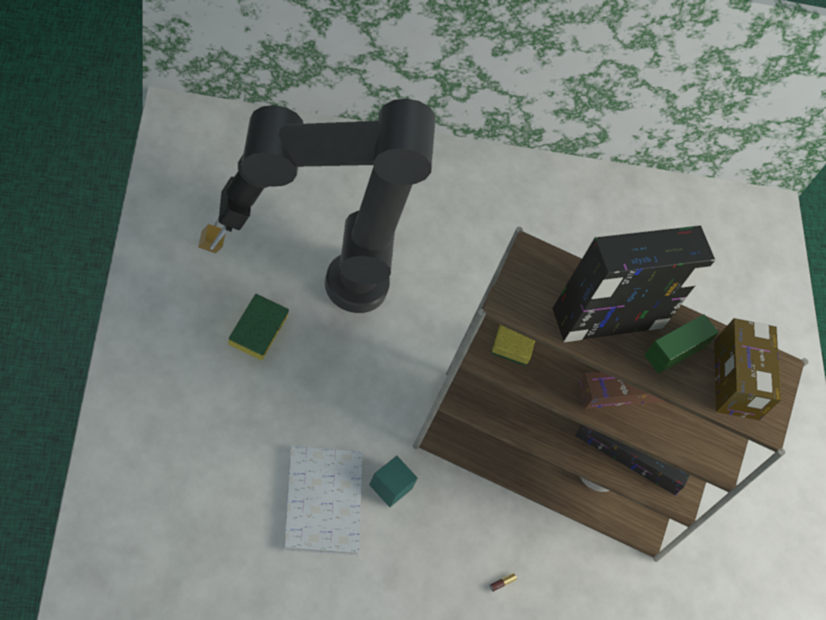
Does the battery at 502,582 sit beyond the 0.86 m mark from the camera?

Yes

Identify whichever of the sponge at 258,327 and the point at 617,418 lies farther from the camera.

The sponge at 258,327

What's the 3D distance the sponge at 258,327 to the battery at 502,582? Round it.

Roughly 0.7 m

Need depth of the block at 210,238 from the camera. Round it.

Roughly 2.2 m

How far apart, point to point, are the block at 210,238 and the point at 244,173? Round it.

Roughly 0.2 m

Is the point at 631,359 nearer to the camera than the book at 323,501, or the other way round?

The point at 631,359

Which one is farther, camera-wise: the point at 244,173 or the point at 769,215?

The point at 769,215

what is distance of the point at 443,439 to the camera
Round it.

Roughly 2.2 m

